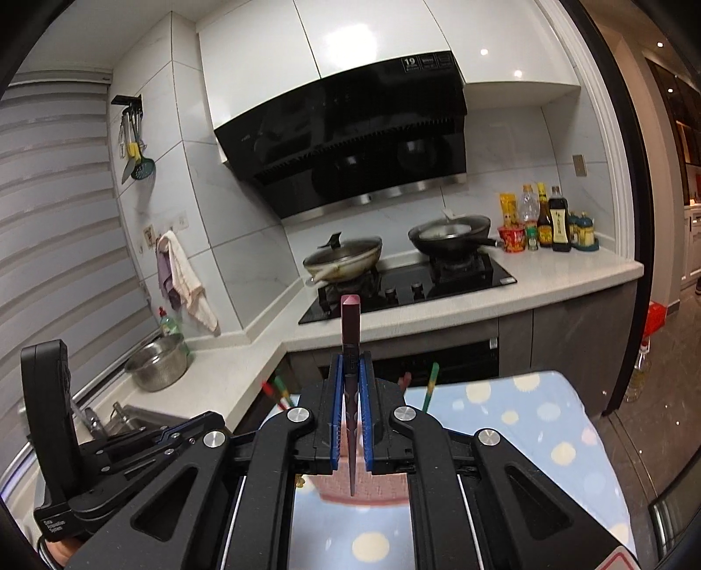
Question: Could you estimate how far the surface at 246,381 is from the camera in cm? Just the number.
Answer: 66.4

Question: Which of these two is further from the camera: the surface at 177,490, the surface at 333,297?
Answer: surface at 333,297

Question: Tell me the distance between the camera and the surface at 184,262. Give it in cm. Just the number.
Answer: 79.7

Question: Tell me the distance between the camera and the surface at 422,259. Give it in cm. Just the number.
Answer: 123.7

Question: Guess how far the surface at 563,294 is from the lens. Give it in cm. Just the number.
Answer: 63.0

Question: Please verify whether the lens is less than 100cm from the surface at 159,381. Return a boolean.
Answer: true

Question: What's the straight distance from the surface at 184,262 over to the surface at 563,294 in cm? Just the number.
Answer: 121.8

